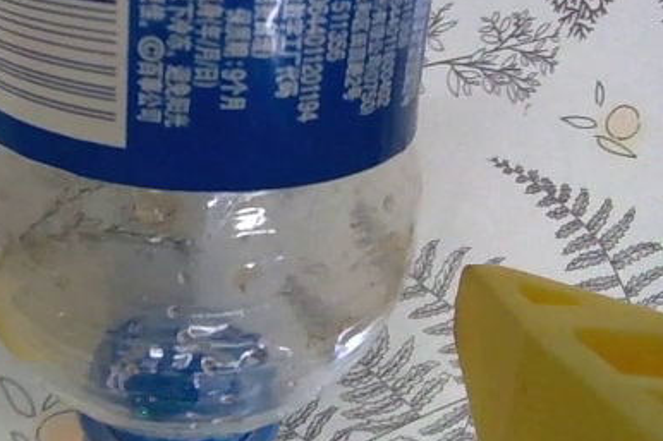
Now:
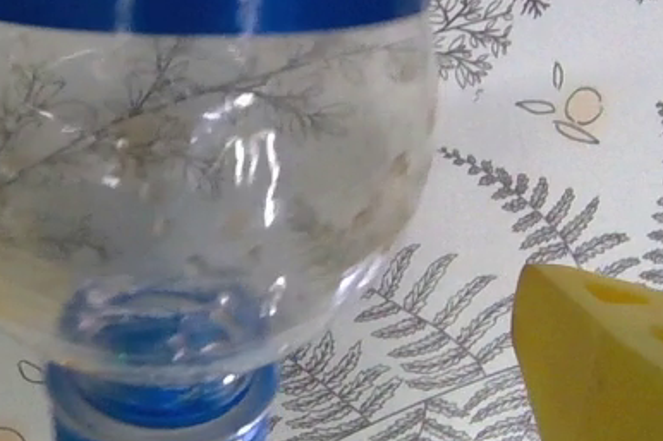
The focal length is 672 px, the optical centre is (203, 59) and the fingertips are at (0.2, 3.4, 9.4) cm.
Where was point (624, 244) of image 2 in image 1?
[658, 253]
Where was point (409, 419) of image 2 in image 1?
[456, 414]
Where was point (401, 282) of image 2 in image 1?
[452, 282]
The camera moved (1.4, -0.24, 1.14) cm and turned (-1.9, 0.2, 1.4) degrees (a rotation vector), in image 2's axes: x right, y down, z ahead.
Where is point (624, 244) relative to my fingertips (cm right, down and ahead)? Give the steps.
In image 1: (658, 253)
Lens distortion: small
With the camera's turn undone = (658, 253) rotated by (1.9, -0.2, -1.4) degrees = (655, 218)
Shift in x = 655 - 624 = 31 px
Pixels from centre = 655 - 203 = 452 px
Depth = (focal length * move right - pixels from centre * move ahead) / shift = (672 * 1.4 - 452 * 1.14) / 31 = (940.8 - 515.28) / 31 = 425.52 / 31 = 13.7 cm
Right of the camera = (x - centre x) * depth / focal length = (624 - 203) * 13.7 / 672 = 8.6 cm
Down from the camera = (y - centre y) * depth / focal length = (244 - 59) * 13.7 / 672 = 3.8 cm
Offset = (right, down, depth) - fingertips = (8.6, 3.8, 13.7) - (0.2, 3.4, 9.4) = (8.4, 0.4, 4.3) cm
Between the fingers? no
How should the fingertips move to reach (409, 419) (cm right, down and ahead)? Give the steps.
In image 1: (456, 414)
Lens distortion: small
With the camera's turn undone = (456, 414) rotated by (1.9, -0.2, -1.4) degrees = (457, 379)
Shift in x = 457 - 409 = 48 px
Pixels from centre = 457 - 203 = 254 px
Depth = (focal length * move right - pixels from centre * move ahead) / shift = (672 * 1.4 - 254 * 1.14) / 48 = (940.8 - 289.56) / 48 = 651.24 / 48 = 13.6 cm
Right of the camera = (x - centre x) * depth / focal length = (409 - 203) * 13.6 / 672 = 4.2 cm
Down from the camera = (y - centre y) * depth / focal length = (419 - 59) * 13.6 / 672 = 7.3 cm
Offset = (right, down, depth) - fingertips = (4.2, 7.3, 13.6) - (0.2, 3.4, 9.4) = (4.0, 3.9, 4.2) cm
Between the fingers? no
